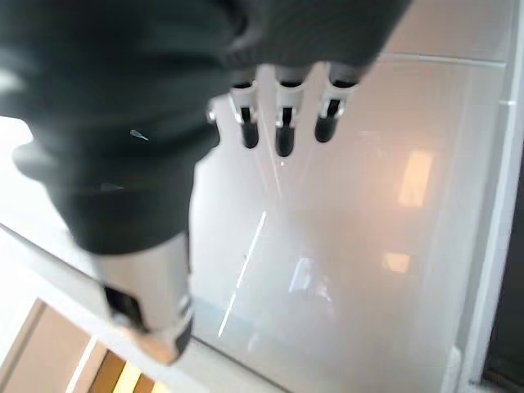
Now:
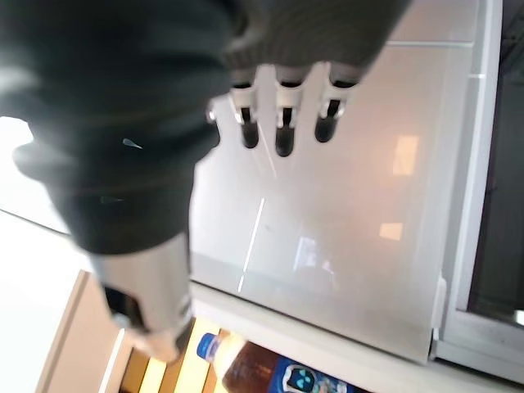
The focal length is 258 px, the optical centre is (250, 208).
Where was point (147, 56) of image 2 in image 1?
on the gripper
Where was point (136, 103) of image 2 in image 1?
on the gripper
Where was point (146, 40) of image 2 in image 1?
on the gripper
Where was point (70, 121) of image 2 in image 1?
on the gripper
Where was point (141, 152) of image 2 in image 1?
on the gripper
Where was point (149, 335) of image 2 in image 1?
on the gripper
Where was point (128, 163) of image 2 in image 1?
on the gripper
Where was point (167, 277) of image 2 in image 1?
on the gripper
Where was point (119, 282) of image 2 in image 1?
on the gripper
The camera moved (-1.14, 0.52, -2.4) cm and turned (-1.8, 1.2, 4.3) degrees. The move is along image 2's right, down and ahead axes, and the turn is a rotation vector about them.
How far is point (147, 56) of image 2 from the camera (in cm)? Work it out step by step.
Same point in image 1: it moves with the camera, so can't triangulate
Depth: about 4.5 cm
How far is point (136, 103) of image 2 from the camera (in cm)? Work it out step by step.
Same point in image 1: it moves with the camera, so can't triangulate
Depth: about 4.8 cm
